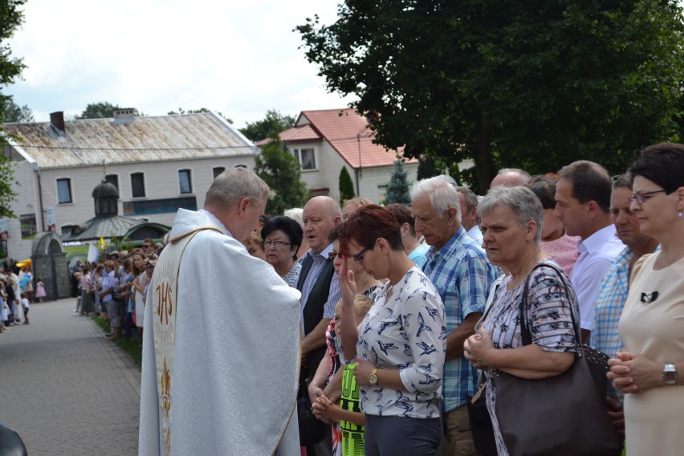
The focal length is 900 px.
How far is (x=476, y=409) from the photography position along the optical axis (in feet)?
14.7

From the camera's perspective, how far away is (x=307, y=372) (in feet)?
21.4

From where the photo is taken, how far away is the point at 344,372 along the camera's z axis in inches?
205

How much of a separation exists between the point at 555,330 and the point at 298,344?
5.20ft

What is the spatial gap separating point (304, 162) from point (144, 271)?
5258 centimetres

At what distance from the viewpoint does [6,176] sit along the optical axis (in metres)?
26.7

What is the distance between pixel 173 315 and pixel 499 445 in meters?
1.91

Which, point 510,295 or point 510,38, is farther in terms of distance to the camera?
point 510,38

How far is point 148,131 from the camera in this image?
6669 cm

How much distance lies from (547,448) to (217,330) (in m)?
1.87

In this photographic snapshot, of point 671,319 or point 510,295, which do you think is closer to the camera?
point 671,319

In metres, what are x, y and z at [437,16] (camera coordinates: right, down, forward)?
(2.81, -6.20, 26.44)

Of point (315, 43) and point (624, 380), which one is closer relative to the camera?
point (624, 380)

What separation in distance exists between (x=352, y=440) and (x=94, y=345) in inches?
730

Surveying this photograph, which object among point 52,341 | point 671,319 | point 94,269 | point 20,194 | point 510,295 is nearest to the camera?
point 671,319

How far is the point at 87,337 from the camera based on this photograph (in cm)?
2509

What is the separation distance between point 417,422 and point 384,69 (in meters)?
24.3

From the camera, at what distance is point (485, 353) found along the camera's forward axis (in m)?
3.92

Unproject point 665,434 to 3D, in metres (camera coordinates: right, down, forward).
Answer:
(1.23, 0.78, 3.42)

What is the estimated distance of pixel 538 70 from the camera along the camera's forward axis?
81.7 ft

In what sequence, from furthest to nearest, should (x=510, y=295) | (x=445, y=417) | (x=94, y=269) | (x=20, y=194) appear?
(x=20, y=194), (x=94, y=269), (x=445, y=417), (x=510, y=295)

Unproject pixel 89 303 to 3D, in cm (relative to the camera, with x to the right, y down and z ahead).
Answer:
(-998, 300, 3566)

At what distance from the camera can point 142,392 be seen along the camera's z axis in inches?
208
